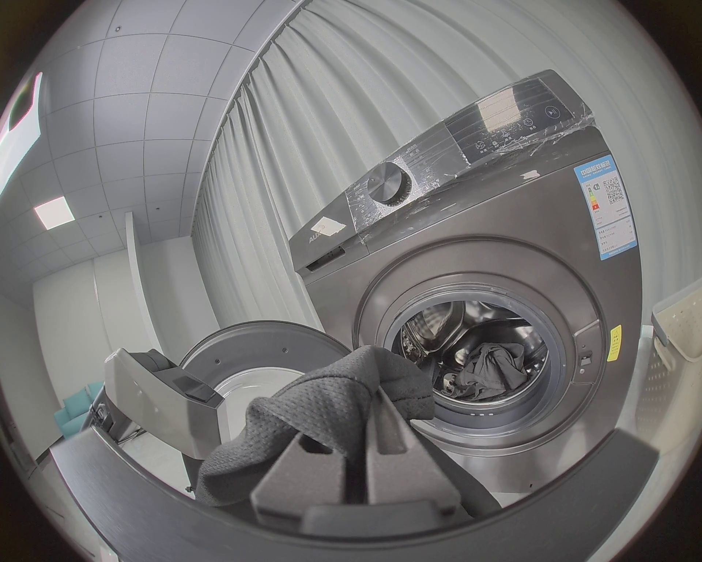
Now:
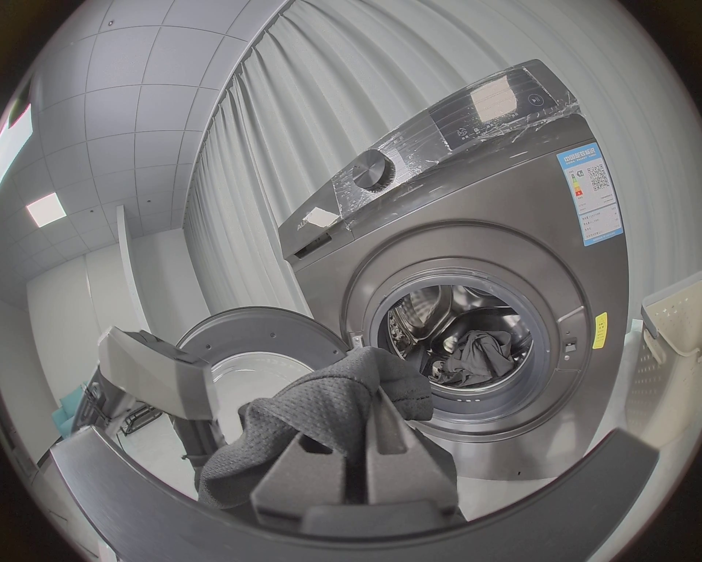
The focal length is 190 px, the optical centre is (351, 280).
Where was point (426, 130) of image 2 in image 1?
[443, 142]
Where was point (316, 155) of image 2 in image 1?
[325, 167]
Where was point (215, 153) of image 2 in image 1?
[224, 164]
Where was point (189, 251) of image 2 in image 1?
[197, 260]
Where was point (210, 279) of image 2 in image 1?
[218, 288]
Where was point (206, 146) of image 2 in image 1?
[215, 156]
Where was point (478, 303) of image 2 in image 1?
[490, 315]
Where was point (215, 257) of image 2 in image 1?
[223, 266]
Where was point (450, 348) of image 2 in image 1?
[461, 360]
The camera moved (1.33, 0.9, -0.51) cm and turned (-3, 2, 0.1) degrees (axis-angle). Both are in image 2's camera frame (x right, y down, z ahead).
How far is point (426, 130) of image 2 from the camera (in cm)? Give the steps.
Same point in image 1: (443, 142)
Lens distortion: too large to triangulate
Depth ≈ 20.4 cm
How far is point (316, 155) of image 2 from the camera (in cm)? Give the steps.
Same point in image 1: (325, 167)
Lens distortion: too large to triangulate
Depth ≈ 92.4 cm
